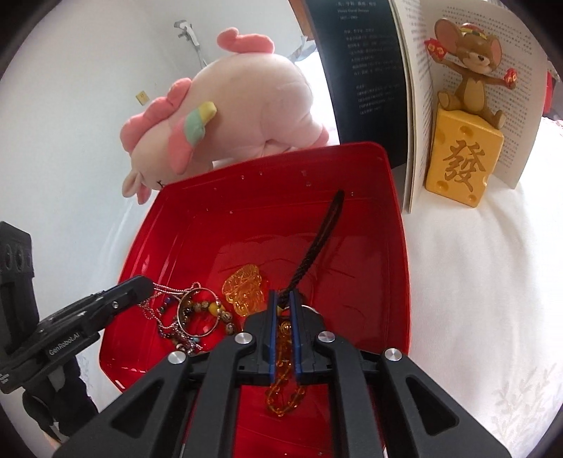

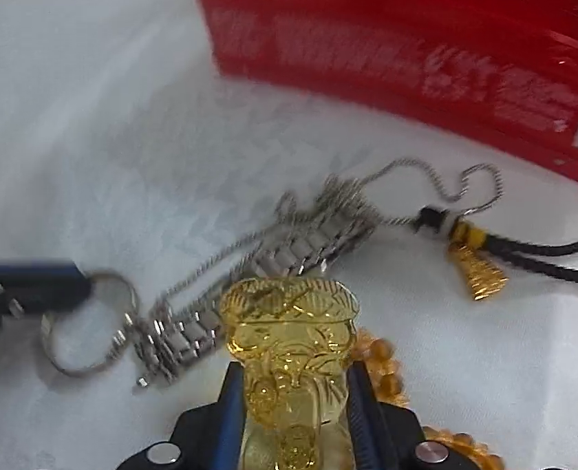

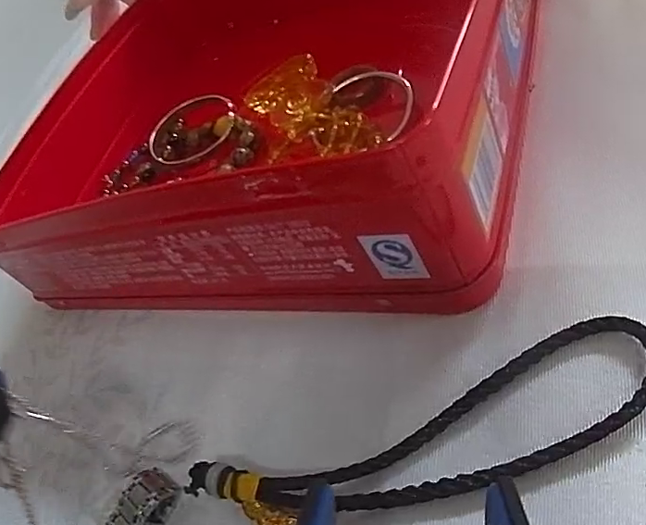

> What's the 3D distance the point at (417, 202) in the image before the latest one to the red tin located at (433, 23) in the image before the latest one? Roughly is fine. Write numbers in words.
eight centimetres
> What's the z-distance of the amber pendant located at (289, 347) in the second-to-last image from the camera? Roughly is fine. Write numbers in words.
twelve centimetres
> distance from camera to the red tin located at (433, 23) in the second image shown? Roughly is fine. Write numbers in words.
sixteen centimetres
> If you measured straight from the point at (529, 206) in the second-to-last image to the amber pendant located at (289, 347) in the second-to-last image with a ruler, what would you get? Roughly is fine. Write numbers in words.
twelve centimetres
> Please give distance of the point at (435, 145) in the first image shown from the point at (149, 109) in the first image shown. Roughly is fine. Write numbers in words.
thirty-two centimetres
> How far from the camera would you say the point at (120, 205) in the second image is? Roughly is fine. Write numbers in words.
twenty centimetres
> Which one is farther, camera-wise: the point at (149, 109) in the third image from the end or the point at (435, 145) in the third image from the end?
the point at (149, 109) in the third image from the end
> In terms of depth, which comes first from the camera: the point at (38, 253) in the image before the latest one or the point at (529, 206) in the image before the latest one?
the point at (529, 206) in the image before the latest one
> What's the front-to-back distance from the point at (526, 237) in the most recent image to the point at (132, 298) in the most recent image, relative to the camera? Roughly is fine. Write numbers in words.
six centimetres
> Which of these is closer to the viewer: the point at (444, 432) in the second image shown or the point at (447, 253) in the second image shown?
the point at (444, 432) in the second image shown
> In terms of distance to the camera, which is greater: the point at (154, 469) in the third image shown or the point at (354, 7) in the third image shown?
the point at (354, 7) in the third image shown
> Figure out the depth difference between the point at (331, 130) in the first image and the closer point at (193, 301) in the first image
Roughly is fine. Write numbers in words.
seven centimetres
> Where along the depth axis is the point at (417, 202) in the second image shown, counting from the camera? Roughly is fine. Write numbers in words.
seventeen centimetres
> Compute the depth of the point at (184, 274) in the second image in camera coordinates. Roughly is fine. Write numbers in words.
seventeen centimetres
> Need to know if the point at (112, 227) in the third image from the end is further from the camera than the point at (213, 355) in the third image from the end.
yes
